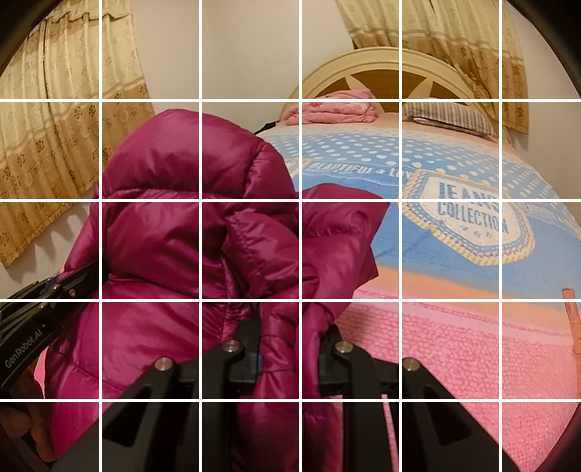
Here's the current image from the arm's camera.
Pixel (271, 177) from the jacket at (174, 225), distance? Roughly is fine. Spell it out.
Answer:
six centimetres
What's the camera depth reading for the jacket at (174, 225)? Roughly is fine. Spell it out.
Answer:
ten centimetres
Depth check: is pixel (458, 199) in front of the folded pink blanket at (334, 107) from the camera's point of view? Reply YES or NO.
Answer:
YES
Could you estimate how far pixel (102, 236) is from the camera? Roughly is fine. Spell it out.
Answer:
eleven centimetres
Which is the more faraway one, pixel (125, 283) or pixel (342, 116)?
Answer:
pixel (342, 116)
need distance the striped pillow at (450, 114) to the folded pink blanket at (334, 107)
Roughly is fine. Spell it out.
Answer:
seventy-one centimetres
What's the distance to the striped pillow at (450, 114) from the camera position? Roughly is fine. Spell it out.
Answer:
eighty-three centimetres
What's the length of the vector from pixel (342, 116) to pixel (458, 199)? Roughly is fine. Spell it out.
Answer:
ninety-eight centimetres
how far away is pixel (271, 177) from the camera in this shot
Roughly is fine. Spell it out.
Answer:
twelve centimetres
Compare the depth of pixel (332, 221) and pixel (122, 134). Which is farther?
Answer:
pixel (122, 134)
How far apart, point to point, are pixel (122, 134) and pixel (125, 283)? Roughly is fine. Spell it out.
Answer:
one hundred fifty-five centimetres
